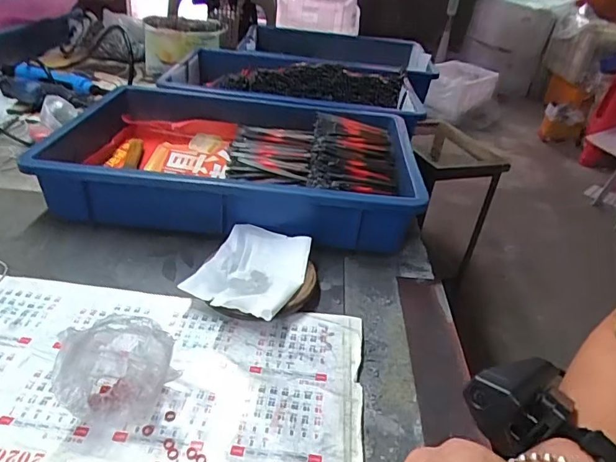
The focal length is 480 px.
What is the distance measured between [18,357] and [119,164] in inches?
13.91

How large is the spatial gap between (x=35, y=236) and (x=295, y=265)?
0.946ft

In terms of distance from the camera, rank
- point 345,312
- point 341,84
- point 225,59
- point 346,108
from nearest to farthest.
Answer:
point 345,312, point 346,108, point 341,84, point 225,59

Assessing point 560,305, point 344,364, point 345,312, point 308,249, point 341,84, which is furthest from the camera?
point 560,305

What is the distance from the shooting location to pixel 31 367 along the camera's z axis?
37.4 centimetres

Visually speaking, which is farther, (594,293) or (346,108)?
(594,293)

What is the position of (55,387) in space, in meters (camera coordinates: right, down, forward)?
(-0.169, 0.105, 0.319)

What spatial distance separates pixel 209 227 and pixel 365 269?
0.588 feet

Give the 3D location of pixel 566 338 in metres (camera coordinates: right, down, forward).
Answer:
(0.942, 0.391, 1.744)

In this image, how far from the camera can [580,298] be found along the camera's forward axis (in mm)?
1734

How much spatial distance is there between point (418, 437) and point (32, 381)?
0.292 metres

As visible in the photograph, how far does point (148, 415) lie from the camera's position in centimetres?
34.8

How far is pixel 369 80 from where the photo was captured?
37.18 inches

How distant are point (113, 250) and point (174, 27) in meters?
0.778

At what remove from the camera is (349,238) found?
0.517 metres

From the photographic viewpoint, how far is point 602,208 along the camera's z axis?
217.1 cm

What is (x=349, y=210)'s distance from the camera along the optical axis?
49.4cm

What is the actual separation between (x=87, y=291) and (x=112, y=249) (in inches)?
2.94

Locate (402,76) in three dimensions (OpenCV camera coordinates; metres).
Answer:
(0.188, -0.307, 0.950)

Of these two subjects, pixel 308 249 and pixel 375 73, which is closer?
pixel 308 249

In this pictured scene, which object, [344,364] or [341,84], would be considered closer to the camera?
[344,364]

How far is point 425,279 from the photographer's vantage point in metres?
0.508

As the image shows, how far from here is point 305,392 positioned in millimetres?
373
